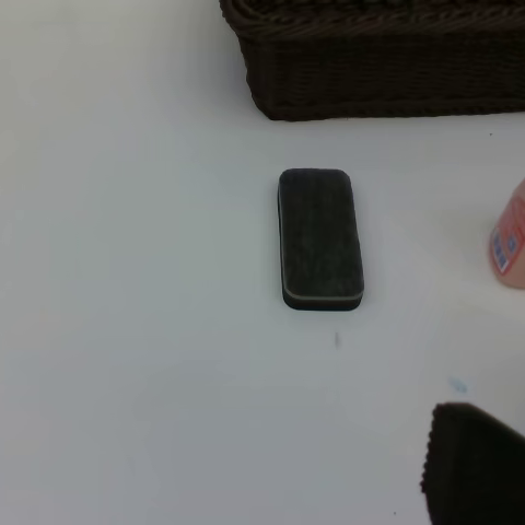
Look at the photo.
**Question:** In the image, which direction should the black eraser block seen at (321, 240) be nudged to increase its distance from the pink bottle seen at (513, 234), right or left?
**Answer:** left

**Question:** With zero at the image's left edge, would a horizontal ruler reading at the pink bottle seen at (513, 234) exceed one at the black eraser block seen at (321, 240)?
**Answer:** yes

